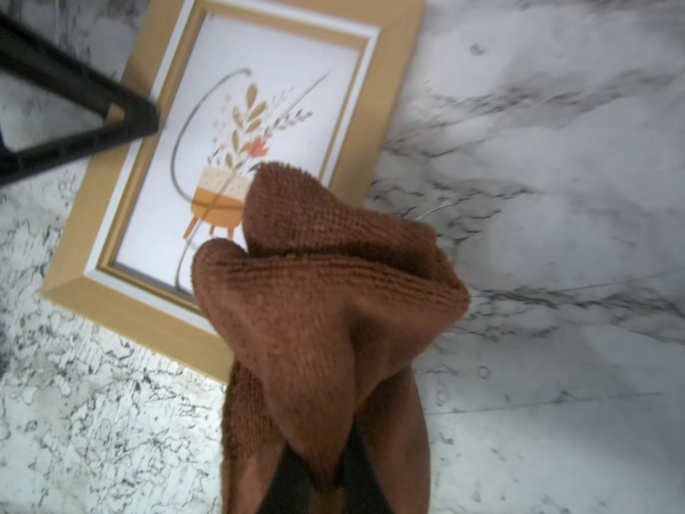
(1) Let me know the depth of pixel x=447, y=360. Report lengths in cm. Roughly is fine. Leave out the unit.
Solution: 15
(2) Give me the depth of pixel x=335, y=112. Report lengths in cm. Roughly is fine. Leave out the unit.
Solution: 15
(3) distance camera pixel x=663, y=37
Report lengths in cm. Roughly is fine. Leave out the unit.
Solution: 15
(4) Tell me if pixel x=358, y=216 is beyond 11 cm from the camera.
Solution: No.
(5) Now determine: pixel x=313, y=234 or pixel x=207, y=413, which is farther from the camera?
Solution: pixel x=207, y=413
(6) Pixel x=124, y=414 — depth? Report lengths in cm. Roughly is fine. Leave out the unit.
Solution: 16
